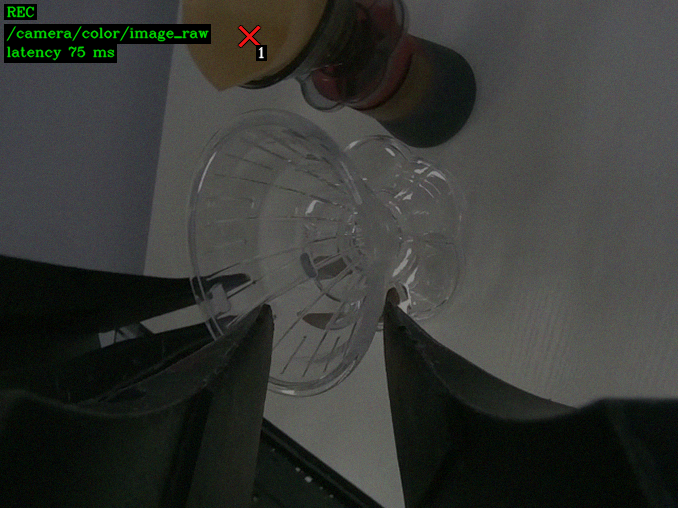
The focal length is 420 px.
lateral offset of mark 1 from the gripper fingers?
4.0 centimetres to the left

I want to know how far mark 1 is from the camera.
20.4 centimetres

